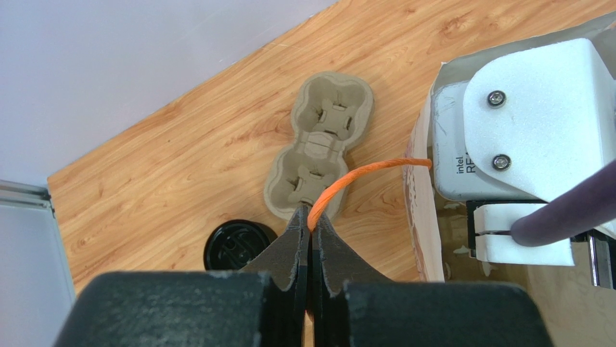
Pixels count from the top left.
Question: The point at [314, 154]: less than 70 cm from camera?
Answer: yes

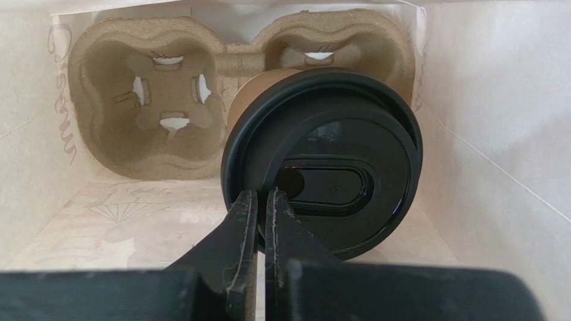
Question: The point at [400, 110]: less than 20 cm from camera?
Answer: yes

